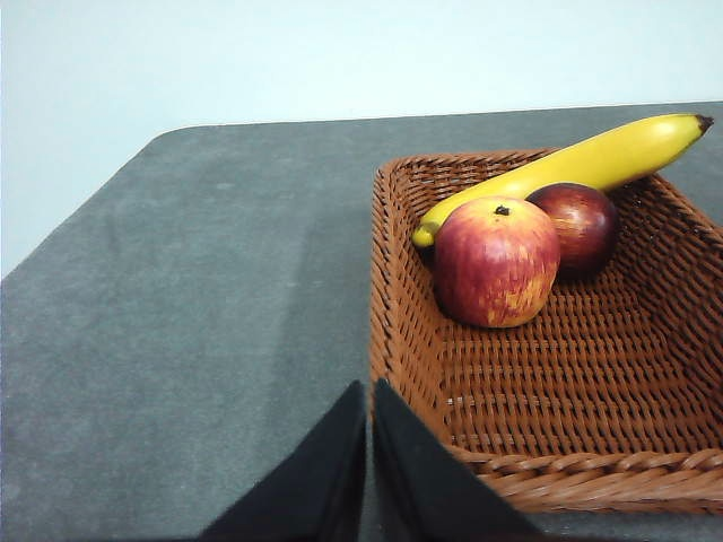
> How far off is the point at (408,45) from whoever took this picture?
65.2 centimetres.
> how far is the point at (408,45) from the point at (471,399) in real life
52.4 centimetres.
> how much further is the point at (14,90) than the point at (471,399) from the cam
40.7 centimetres.
> What's the distance to the point at (37,416) from the camera position?
27.5 centimetres.
> depth of the point at (272,299)
35.4 centimetres.
> Depth estimate for the point at (408,140), please.
62.2 centimetres.
